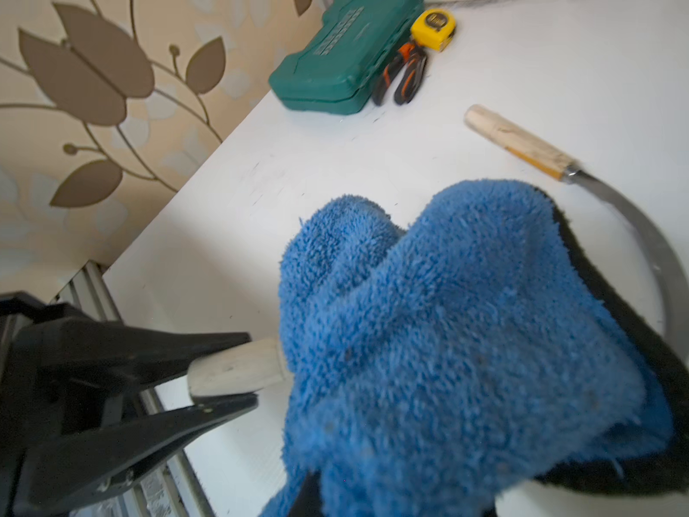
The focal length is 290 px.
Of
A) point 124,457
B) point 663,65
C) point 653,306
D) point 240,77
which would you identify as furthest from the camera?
point 240,77

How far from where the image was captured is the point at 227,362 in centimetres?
15.8

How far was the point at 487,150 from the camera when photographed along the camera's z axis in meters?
0.309

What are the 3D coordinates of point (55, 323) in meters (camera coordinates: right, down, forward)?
(-0.128, 0.027, 0.140)

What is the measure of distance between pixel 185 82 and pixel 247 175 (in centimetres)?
24.5

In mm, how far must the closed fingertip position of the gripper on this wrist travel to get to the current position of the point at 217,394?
93

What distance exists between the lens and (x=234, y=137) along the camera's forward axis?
57.4 cm

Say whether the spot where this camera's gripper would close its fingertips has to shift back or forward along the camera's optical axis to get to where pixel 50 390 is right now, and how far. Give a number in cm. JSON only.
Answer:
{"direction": "forward", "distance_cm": 3.6}

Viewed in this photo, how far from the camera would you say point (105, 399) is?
0.155m

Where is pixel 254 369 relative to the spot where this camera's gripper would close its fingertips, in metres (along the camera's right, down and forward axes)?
(-0.054, 0.004, 0.059)

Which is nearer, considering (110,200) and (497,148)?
(497,148)

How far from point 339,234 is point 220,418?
117 mm

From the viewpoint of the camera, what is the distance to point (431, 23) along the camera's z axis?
1.391 feet

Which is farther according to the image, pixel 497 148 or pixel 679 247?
pixel 497 148

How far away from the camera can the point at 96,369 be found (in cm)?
14.1

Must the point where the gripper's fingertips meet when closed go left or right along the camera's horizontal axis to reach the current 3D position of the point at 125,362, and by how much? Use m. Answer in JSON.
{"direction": "left", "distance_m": 0.111}

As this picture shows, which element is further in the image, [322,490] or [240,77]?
[240,77]

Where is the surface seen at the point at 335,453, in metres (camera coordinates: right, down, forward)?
(-0.002, 0.039, 0.063)

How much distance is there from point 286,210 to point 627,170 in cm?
36.9

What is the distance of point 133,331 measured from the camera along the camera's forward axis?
153 millimetres

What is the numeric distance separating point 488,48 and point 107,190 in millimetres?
677

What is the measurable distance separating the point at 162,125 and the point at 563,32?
2.186 ft

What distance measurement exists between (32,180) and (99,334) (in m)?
0.545

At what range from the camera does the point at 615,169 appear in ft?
0.790

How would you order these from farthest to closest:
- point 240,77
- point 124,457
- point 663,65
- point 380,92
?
point 240,77
point 380,92
point 663,65
point 124,457

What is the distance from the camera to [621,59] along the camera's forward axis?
0.291m

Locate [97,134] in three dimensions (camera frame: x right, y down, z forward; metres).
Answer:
(-0.419, -0.197, 0.526)
